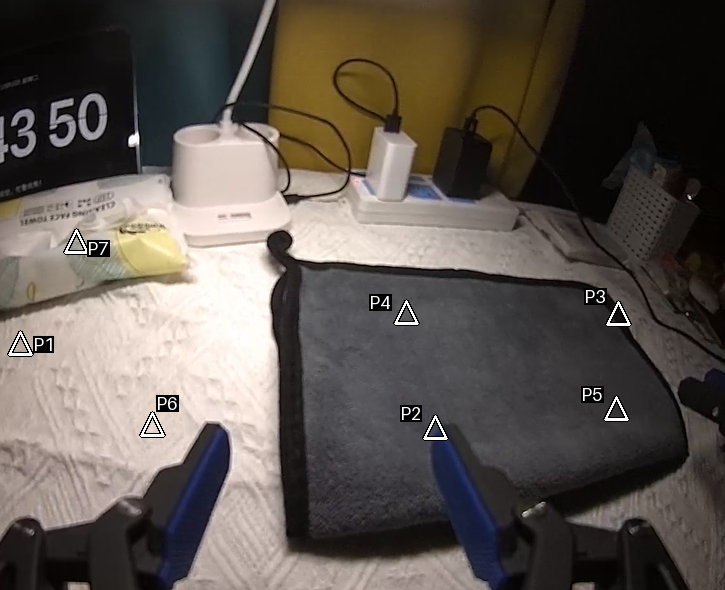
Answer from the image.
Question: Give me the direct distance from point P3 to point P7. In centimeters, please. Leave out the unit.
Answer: 43.5

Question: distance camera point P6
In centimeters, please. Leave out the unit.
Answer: 16.9

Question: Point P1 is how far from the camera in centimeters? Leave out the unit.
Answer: 17.7

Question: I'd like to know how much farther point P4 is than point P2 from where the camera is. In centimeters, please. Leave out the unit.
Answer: 7.3

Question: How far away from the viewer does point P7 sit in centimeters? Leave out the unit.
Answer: 20.0

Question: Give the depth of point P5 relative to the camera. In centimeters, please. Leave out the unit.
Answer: 22.2

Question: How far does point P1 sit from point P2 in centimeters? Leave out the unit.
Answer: 26.0

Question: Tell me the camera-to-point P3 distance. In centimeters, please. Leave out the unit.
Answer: 30.6

